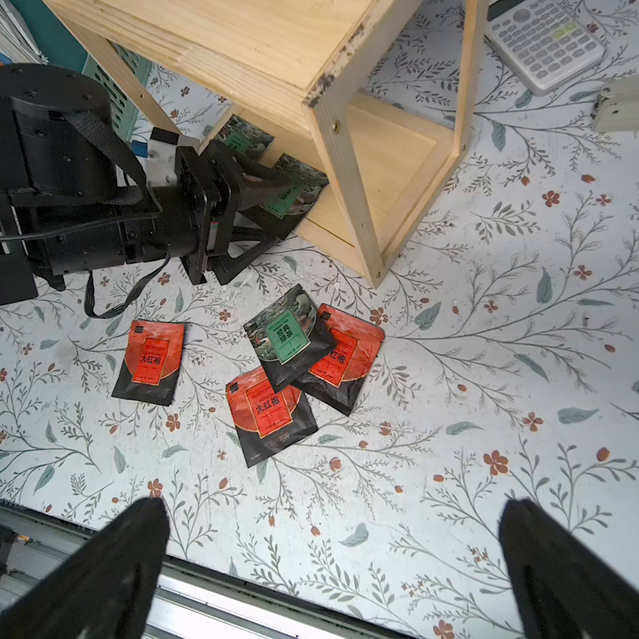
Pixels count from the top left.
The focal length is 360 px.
Tell me the move, in the camera's own directions (left/right, up/down, forward/back), that brings the black foil green-label tea bag near (x=290, y=338) to where the calculator near (x=535, y=34) is. Use m. Count right and down and forward as positive. Return JSON.
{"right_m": 0.281, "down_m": -0.326, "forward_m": 0.025}
Given a 0.055 m finger opening, is the black foil green-label tea bag near (x=290, y=338) narrow enough? Return JSON.
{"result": false}
